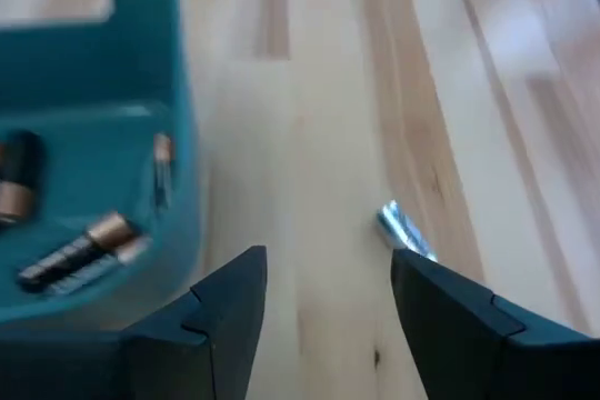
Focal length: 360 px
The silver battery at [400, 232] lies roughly 7.4 cm from the fingertips.
